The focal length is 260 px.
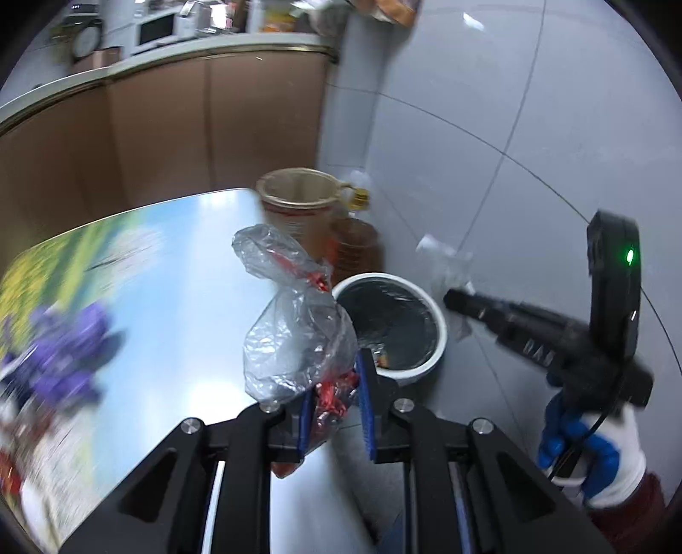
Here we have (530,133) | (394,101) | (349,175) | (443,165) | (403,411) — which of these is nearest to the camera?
(403,411)

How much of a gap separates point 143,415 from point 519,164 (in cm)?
55.3

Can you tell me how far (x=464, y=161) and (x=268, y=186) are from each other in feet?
2.014

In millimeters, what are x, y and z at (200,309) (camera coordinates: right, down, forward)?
(-132, 22, 226)

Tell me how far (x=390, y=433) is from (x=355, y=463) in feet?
1.910

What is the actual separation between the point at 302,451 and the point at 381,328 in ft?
1.999

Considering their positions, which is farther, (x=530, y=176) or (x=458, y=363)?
(x=458, y=363)

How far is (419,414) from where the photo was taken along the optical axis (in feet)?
0.235

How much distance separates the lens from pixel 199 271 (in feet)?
0.842

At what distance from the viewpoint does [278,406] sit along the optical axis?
7.6 cm

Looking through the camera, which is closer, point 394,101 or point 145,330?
point 145,330

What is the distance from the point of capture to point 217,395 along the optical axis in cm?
17.6

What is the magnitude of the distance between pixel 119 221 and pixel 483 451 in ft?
1.571

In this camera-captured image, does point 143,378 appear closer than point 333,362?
No

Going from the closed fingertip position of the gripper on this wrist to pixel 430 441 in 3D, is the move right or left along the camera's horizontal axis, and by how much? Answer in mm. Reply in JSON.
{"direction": "right", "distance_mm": 25}

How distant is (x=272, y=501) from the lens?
0.130 meters

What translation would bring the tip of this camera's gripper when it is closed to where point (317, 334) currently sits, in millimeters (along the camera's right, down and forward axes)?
(-8, -16, -28)

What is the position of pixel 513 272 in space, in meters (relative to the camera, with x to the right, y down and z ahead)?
(0.283, -0.022, 0.353)

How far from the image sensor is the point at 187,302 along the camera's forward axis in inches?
9.01

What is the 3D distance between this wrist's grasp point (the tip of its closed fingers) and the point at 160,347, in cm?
17.2

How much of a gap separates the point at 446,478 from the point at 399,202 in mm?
728

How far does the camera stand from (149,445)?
0.133 metres

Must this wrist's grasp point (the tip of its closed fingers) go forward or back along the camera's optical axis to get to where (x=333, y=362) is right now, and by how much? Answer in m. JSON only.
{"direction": "back", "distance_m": 0.030}

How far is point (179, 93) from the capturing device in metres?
0.644

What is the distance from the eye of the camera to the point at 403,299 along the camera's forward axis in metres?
0.590

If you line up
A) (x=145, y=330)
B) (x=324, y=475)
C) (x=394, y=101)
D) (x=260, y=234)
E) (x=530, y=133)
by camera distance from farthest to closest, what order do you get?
1. (x=394, y=101)
2. (x=530, y=133)
3. (x=145, y=330)
4. (x=324, y=475)
5. (x=260, y=234)

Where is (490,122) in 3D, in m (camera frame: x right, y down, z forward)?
(0.267, -0.287, 0.331)
